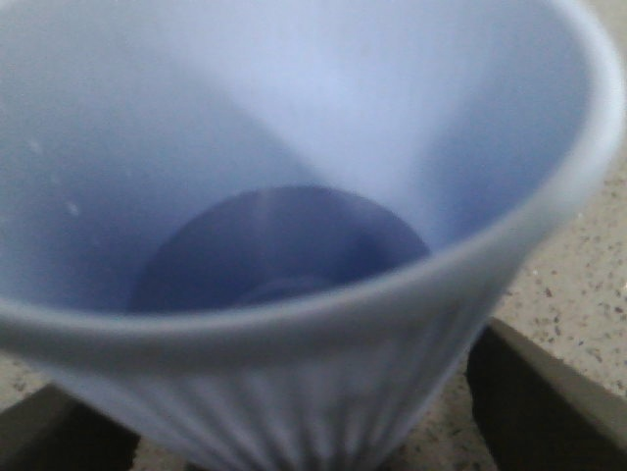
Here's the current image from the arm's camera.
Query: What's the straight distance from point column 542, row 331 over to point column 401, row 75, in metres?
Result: around 0.098m
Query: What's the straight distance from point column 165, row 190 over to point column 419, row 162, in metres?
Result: around 0.057m
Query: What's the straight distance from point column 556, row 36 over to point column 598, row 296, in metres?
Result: around 0.121m
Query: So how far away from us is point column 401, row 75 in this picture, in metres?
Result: around 0.092m
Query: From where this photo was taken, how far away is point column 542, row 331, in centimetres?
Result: around 14.8cm
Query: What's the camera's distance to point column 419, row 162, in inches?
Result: around 4.0in
